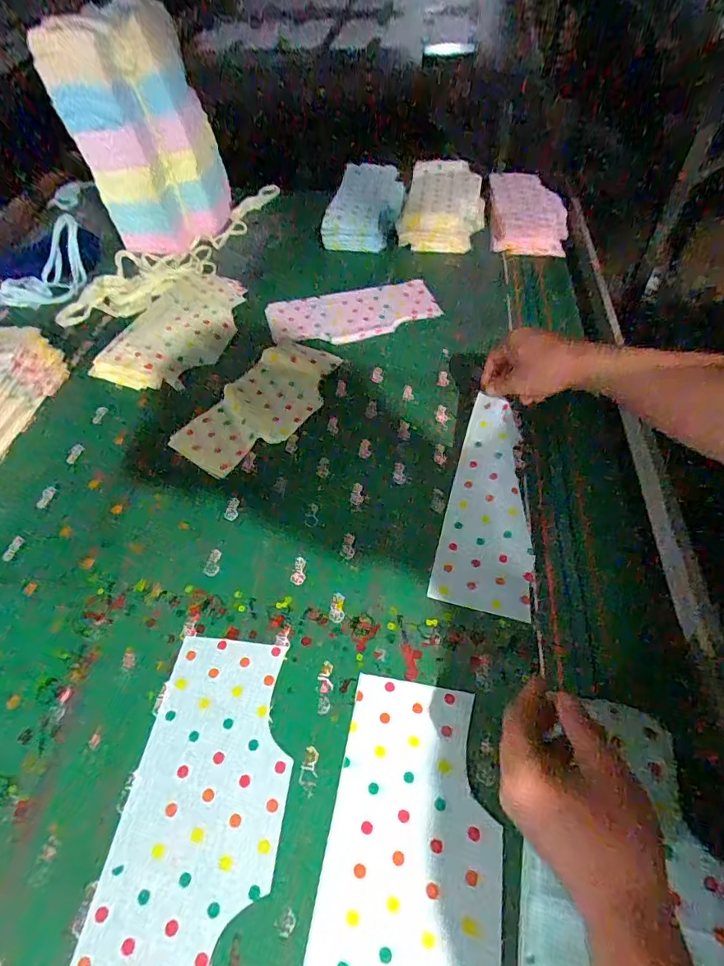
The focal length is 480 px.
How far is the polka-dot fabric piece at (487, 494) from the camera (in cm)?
57.7
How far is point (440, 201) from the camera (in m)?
0.96
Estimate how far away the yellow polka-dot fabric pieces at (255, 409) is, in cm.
71.0
